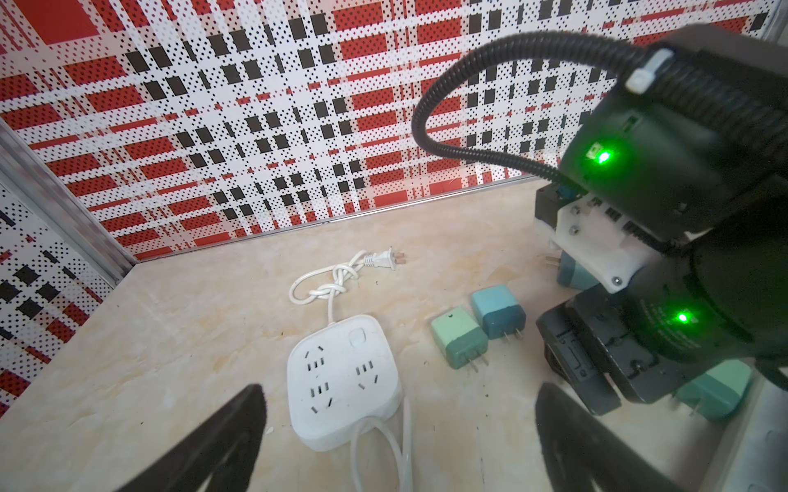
As viewed by the camera, the white square socket block seen at 343,376 sits, relative to the gripper fingers, on the left.
Keeping the gripper fixed, to line up with it the green charger seen at 461,339 would have to be pushed in this view to the left.
